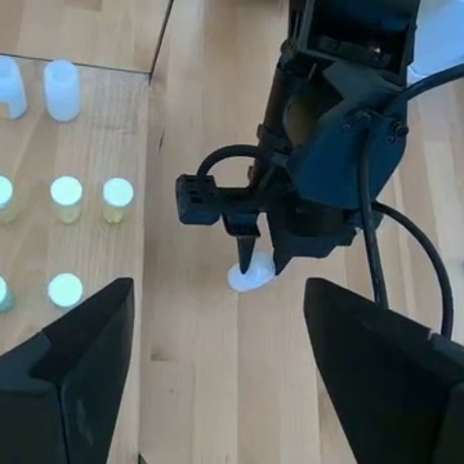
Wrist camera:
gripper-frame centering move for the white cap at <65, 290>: 4 in to the left, 4 in down
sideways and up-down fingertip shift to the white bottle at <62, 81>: 5 in to the left, 2 in up
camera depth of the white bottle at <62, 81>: 15 in
